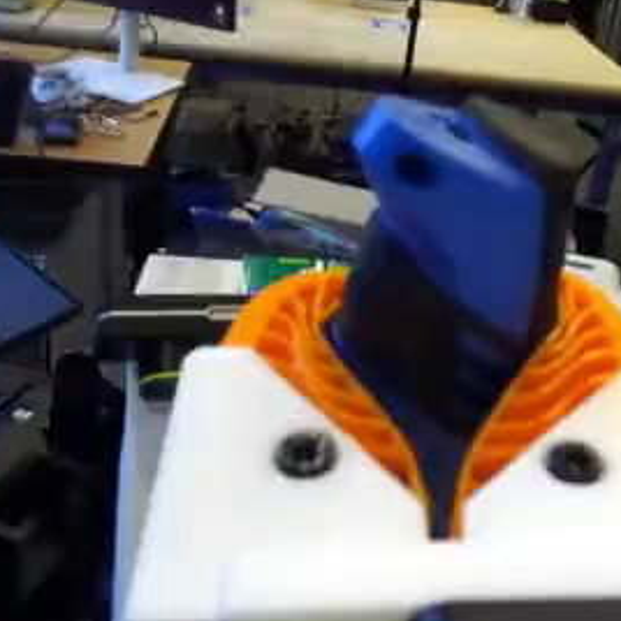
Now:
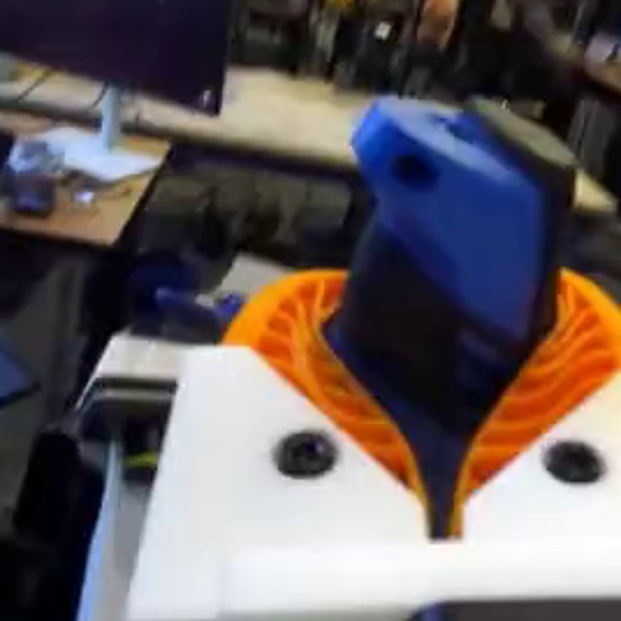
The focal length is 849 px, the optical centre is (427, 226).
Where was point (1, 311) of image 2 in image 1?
[40, 239]
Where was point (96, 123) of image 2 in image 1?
[114, 48]
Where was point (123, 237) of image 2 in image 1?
[154, 158]
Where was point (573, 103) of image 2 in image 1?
out of view
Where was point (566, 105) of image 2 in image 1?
out of view
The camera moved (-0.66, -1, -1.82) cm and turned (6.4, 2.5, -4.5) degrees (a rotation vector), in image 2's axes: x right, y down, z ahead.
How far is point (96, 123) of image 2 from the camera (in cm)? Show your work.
Same point in image 1: (114, 48)
Lens distortion: small
Corrected for the turn = (114, 48) rotated by (-6.4, -2.5, 4.5) degrees = (89, 118)
Parallax in x = 89 - 96 = -7 px, too small to triangulate
Estimated depth ≈ 202.6 cm
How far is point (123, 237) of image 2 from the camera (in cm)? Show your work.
Same point in image 1: (154, 158)
Lens distortion: small
Corrected for the turn = (154, 158) rotated by (-6.4, -2.5, 4.5) degrees = (116, 230)
Parallax in x = 116 - 123 = -7 px, too small to triangulate
Estimated depth ≈ 144.3 cm
